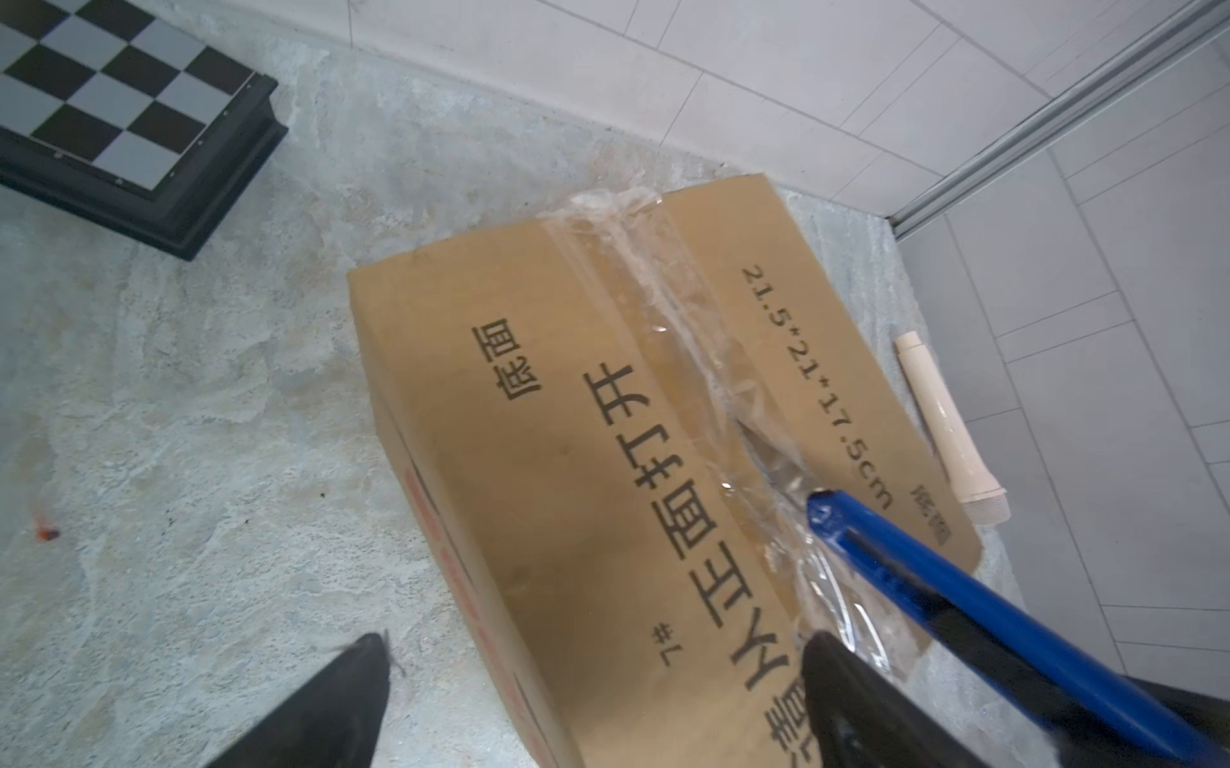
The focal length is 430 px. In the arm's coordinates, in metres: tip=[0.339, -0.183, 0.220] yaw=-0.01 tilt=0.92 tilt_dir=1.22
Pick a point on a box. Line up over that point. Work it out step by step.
Box: at (561, 449)
Spot straight below the gripper: (546, 643)
Offset right in the picture ~ 0.001 m
Offset up in the picture ~ 0.051 m
Picture right, in the arm's axes = (cos(yaw), sin(yaw)) = (cos(-0.01), sin(-0.01)) = (1.000, -0.010)
Picture up, in the arm's axes = (-sin(yaw), cos(yaw)) = (0.010, 1.000)
Move = offset right * picture right + offset up * picture up = 0.001 * (1.000, -0.010) + 0.051 * (0.010, 1.000) = (0.002, 0.051) m
New position = tip + move = (0.339, -0.183) + (0.002, 0.051) = (0.341, -0.132) m
Distance to move = sqrt(0.002**2 + 0.051**2) = 0.051 m
Lined up to begin with (within 0.02 m)? 0.051 >= 0.02, so no
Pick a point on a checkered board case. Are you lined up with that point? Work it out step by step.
Checkered board case: at (138, 126)
Spot straight below the gripper: (546, 643)
Offset right in the picture ~ -0.212 m
Offset up in the picture ~ 0.250 m
Picture right, in the arm's axes = (cos(yaw), sin(yaw)) = (cos(-0.01), sin(-0.01)) = (1.000, -0.010)
Picture up, in the arm's axes = (-sin(yaw), cos(yaw)) = (0.010, 1.000)
Move = offset right * picture right + offset up * picture up = -0.212 * (1.000, -0.010) + 0.250 * (0.010, 1.000) = (-0.209, 0.252) m
New position = tip + move = (0.339, -0.183) + (-0.209, 0.252) = (0.130, 0.069) m
Distance to move = sqrt((-0.209)**2 + 0.252**2) = 0.327 m
Lined up (within 0.02 m)? 0.327 >= 0.02, so no
